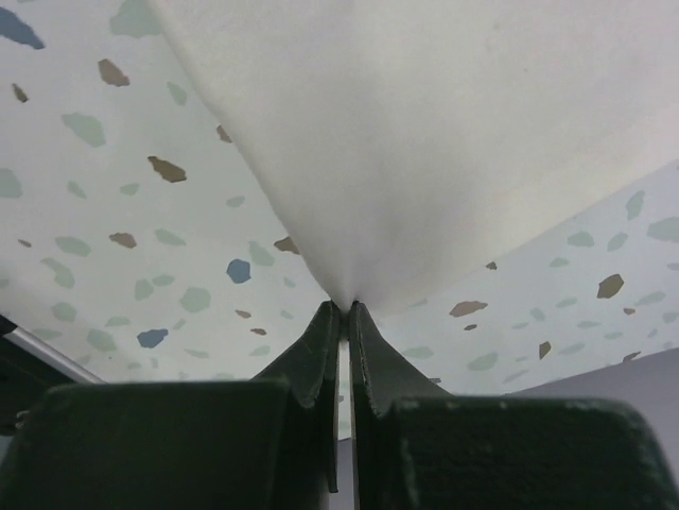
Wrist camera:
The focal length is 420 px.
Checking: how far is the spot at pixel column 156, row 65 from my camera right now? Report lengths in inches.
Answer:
Roughly 6 inches
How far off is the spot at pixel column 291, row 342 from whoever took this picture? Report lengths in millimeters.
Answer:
Roughly 245 millimeters
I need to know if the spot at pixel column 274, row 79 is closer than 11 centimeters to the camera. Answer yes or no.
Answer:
No
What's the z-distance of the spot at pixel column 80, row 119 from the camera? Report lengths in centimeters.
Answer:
Roughly 15 centimeters
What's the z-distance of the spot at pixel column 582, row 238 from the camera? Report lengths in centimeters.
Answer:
Roughly 21 centimeters
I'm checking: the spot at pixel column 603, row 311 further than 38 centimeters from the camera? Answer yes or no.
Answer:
No
